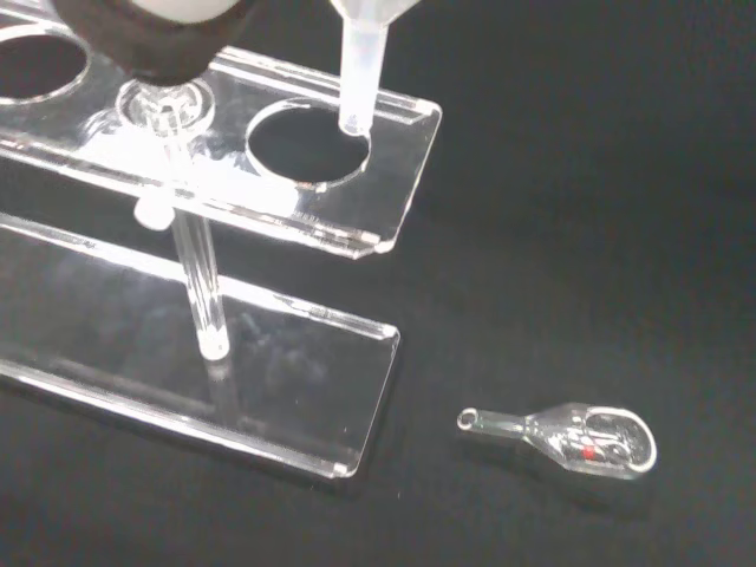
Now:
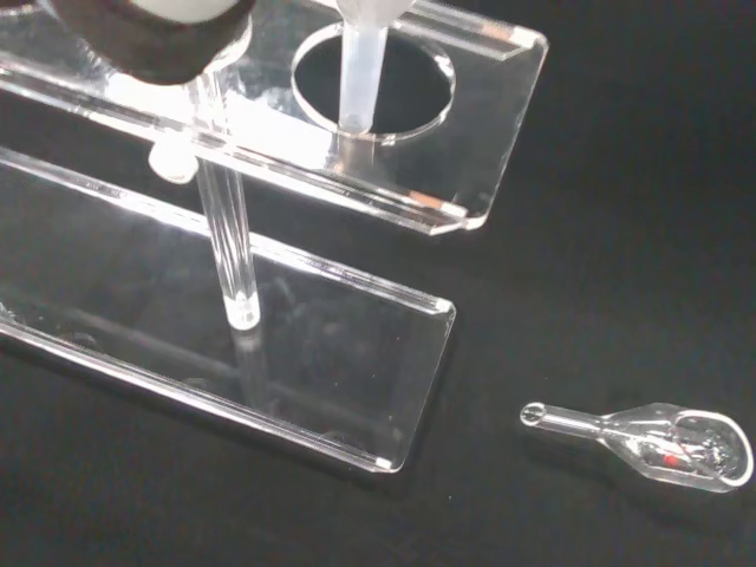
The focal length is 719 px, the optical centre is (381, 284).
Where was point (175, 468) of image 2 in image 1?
[157, 482]
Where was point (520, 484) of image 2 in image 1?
[459, 481]
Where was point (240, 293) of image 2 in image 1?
[211, 326]
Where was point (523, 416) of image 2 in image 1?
[460, 421]
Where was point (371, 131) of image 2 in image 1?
[307, 181]
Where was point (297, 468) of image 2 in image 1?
[265, 476]
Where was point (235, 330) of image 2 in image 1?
[207, 360]
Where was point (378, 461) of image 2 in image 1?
[336, 467]
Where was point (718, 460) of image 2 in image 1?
[628, 451]
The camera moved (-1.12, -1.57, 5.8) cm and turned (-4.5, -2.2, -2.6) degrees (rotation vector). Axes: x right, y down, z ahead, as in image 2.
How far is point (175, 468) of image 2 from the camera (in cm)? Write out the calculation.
In image 1: (157, 482)
Lens distortion: small
Corrected for the turn = (157, 482) rotated by (4.5, 2.2, 2.6) degrees = (183, 411)
Parallax in y = 411 − 468 = -57 px
Pixels from centre = 411 − 284 = 127 px
Depth = (focal length × move down − pixels from centre × move ahead) ÷ parallax = (719 × (-1.57) − 127 × 5.8) ÷ (-57) = (-1128.83 − 736.6) ÷ (-57) = -1865.43 ÷ (-57) = 32.7 cm
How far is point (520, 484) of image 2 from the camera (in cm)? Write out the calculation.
In image 1: (459, 481)
Lens distortion: small
Corrected for the turn = (459, 481) rotated by (4.5, 2.2, 2.6) degrees = (478, 426)
Parallax in y = 426 − 484 = -58 px
Pixels from centre = 426 − 284 = 142 px
Depth = (focal length × move down − pixels from centre × move ahead) ÷ parallax = (719 × (-1.57) − 142 × 5.8) ÷ (-58) = (-1128.83 − 823.6) ÷ (-58) = -1952.43 ÷ (-58) = 33.7 cm
